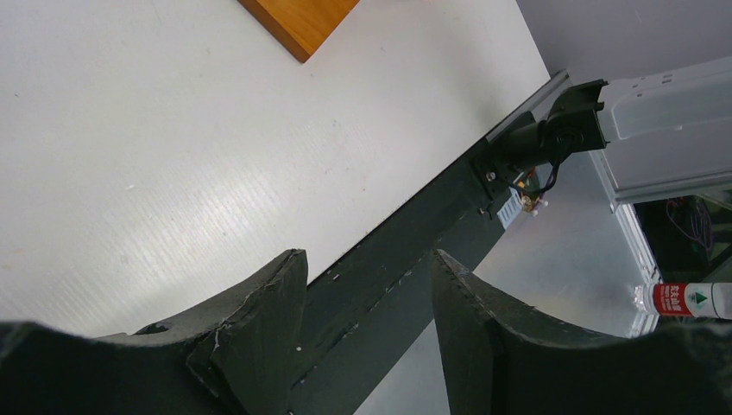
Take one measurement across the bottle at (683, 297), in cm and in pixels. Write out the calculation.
Physical size ≈ 6.1 cm
Endpoints: (683, 284), (683, 316)
Apparent size = 316 - 284 = 32 px
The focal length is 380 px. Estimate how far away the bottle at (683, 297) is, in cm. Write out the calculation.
Distance from the camera = focal length × physical size / apparent size = 380 × 6.1 / 32 = 72.4 cm
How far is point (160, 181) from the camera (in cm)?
29.5
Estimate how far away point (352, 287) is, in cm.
38.4
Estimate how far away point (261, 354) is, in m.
0.089
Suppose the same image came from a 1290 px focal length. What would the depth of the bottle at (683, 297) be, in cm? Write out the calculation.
Distance from the camera = focal length × physical size / apparent size = 1290 × 6.1 / 32 = 245.9 cm
